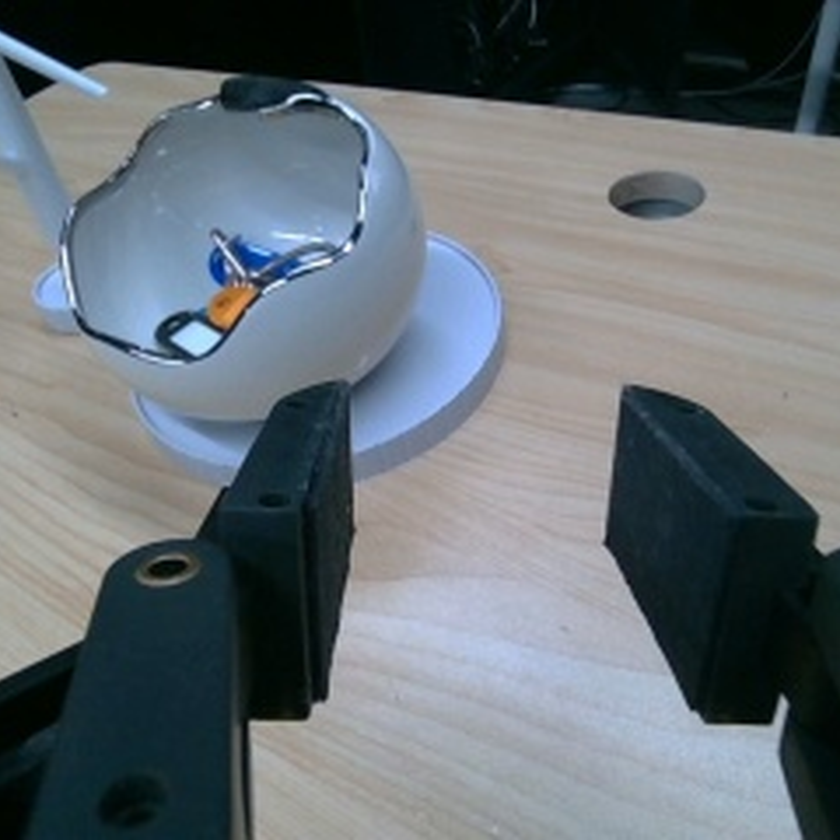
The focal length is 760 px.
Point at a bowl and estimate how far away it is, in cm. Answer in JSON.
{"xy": [246, 243], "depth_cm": 34.6}
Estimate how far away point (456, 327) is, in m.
0.327
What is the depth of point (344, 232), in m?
0.340
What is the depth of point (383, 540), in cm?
27.1
